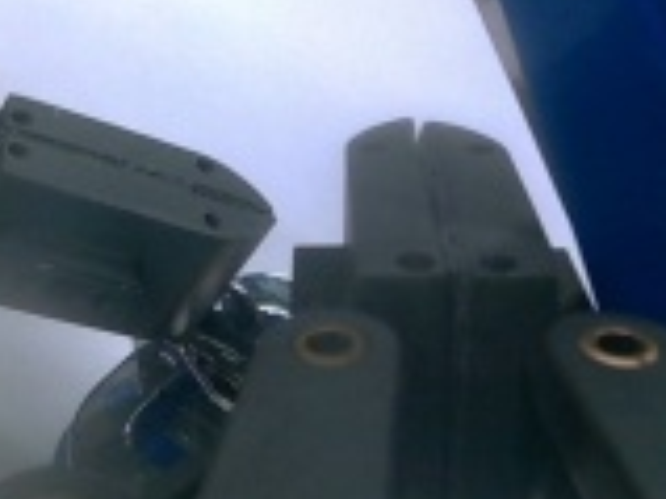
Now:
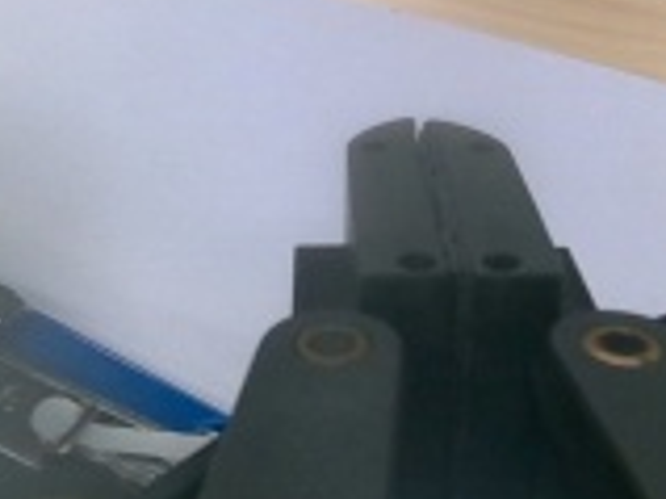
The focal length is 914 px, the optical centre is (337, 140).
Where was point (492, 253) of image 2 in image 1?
on the gripper
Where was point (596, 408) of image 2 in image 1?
on the gripper
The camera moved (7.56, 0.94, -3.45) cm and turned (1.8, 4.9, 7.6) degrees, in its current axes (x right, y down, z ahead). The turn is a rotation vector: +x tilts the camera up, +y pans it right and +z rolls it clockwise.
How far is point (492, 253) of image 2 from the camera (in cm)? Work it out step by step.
Match in image 1: it moves with the camera, so can't triangulate
Depth by eye ≈ 7.9 cm
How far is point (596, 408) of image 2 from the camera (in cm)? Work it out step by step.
Match in image 1: it moves with the camera, so can't triangulate
Depth by eye ≈ 6.1 cm
